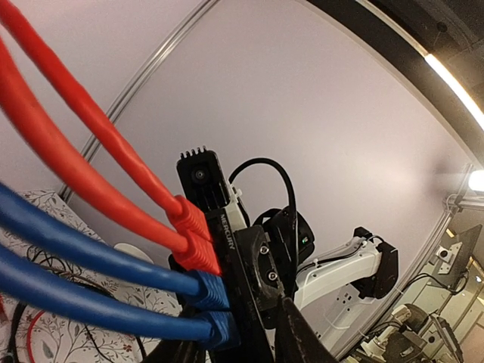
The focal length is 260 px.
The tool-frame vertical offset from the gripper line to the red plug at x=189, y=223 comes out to 4 centimetres up.
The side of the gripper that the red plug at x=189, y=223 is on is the left.
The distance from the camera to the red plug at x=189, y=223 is 8 centimetres.
